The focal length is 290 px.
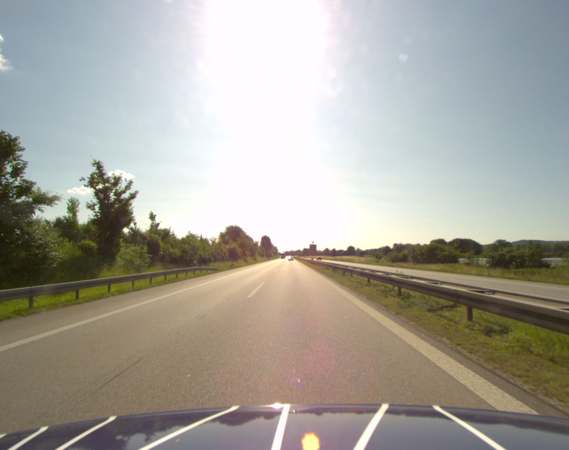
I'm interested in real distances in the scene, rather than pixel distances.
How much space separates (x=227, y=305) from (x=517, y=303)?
9.78 m

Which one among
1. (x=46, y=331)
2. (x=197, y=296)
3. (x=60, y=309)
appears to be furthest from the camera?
(x=197, y=296)

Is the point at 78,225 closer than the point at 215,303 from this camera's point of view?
No

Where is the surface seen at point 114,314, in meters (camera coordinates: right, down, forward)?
(-5.31, 2.81, 8.81)

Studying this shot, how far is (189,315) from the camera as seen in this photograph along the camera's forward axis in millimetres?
8386

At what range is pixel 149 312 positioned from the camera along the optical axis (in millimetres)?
8937

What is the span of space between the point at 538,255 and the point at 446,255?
18181 mm

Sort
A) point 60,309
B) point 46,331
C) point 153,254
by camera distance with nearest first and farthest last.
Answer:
point 46,331
point 60,309
point 153,254

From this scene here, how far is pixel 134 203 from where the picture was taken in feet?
73.3

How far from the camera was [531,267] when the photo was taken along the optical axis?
1179 inches

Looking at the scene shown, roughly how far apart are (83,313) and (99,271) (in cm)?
1128

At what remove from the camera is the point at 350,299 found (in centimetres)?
1025

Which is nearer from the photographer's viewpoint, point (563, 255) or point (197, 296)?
point (197, 296)

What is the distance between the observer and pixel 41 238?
13140 mm

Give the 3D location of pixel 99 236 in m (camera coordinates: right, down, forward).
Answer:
(-13.63, 0.93, 21.57)

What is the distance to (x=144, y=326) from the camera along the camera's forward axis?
7.03 m

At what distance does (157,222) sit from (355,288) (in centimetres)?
3271

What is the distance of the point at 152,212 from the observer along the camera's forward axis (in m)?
36.1

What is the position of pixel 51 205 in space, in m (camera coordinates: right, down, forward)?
(-11.94, -0.91, 15.20)

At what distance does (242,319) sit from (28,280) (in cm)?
1276

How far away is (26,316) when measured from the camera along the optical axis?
8.60 meters

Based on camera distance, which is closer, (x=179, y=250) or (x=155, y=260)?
(x=155, y=260)

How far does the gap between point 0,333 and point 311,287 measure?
11.1m
